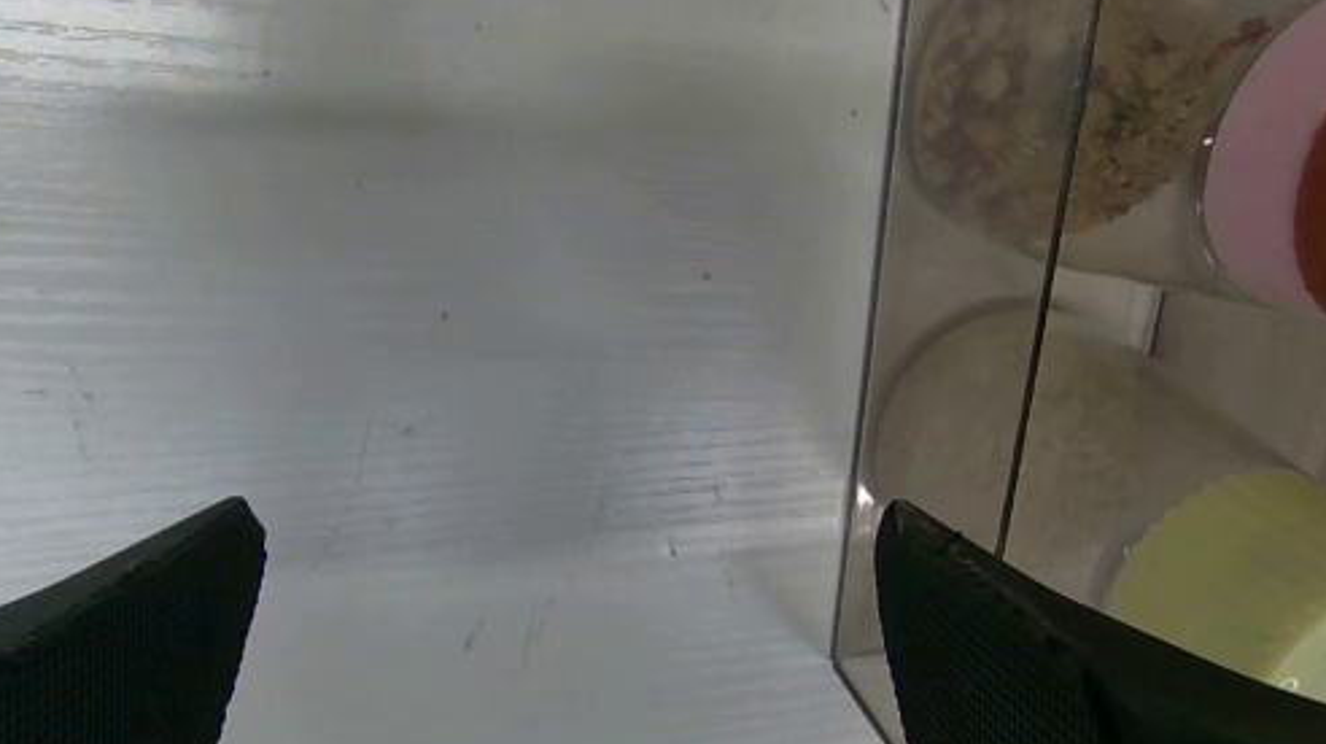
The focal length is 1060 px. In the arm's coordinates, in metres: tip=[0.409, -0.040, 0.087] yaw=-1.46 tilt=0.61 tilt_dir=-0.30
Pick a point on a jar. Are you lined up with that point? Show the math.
Jar: at (1270, 144)
Where the gripper would land, going straight down: (479, 366)
Offset right in the picture ≈ 0.095 m
Offset up in the picture ≈ 0.052 m
Picture right, in the arm's axes = (cos(yaw), sin(yaw)) = (cos(-1.46), sin(-1.46)) = (0.111, -0.994)
Picture up, in the arm's axes = (-sin(yaw), cos(yaw)) = (0.994, 0.111)
Move = offset right × picture right + offset up × picture up = 0.095 × (0.111, -0.994) + 0.052 × (0.994, 0.111) = (0.062, -0.089) m
Target = tip + move = (0.409, -0.040) + (0.062, -0.089) = (0.471, -0.129) m
Length of the move = √(0.062² + (-0.089)²) = 0.108 m
Lined up (within 0.02 m)? 0.108 ≥ 0.02, so no
